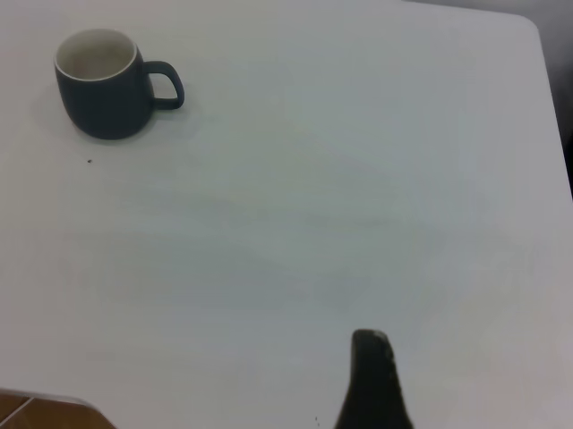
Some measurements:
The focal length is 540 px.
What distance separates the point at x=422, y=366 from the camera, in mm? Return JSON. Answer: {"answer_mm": 485}
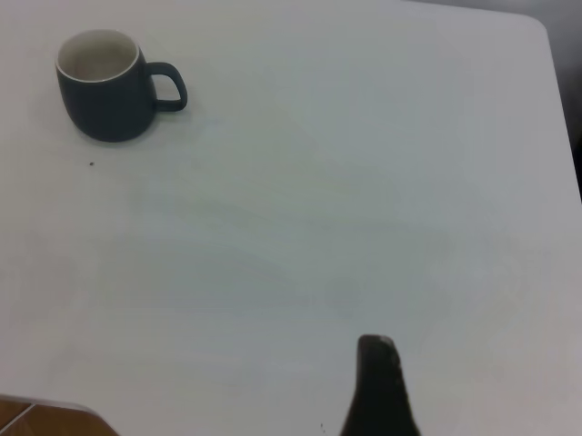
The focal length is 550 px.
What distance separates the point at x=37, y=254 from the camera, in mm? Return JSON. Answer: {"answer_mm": 534}
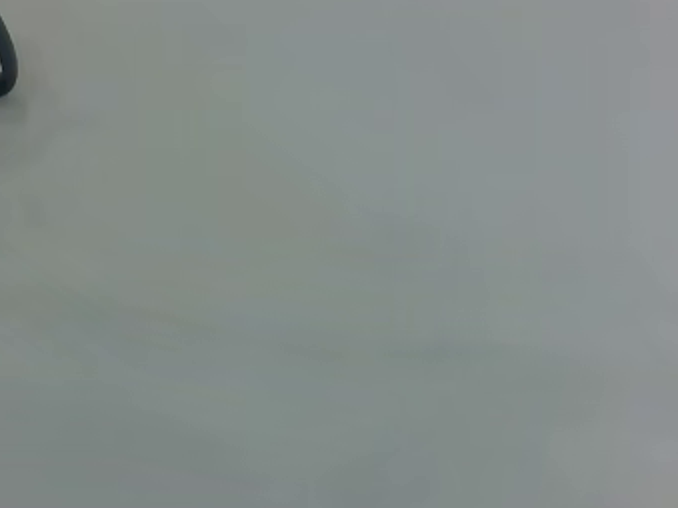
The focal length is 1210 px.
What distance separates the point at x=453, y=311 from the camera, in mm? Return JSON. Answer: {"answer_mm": 581}
